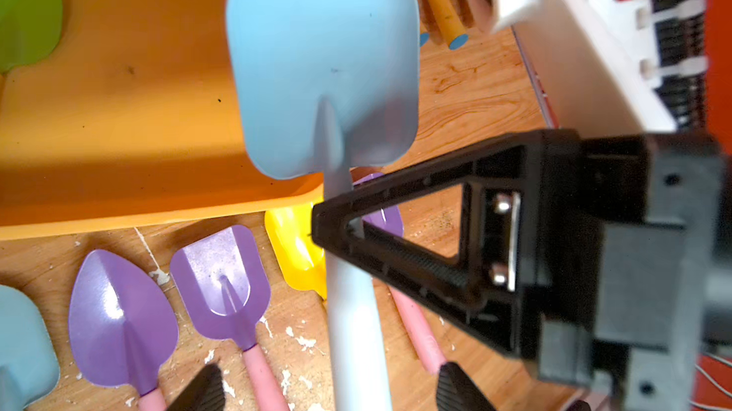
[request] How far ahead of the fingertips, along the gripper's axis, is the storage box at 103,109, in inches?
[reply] 8.6
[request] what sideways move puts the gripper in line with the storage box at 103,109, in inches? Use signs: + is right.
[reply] -7.5
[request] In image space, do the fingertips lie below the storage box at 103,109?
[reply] yes
